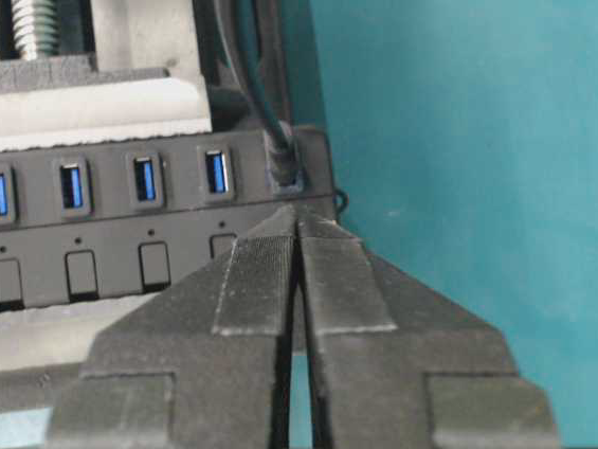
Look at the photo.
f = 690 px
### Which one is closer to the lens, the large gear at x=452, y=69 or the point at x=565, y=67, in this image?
Not visible.

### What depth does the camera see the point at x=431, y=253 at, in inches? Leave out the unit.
10.5

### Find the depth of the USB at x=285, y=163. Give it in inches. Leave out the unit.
7.0

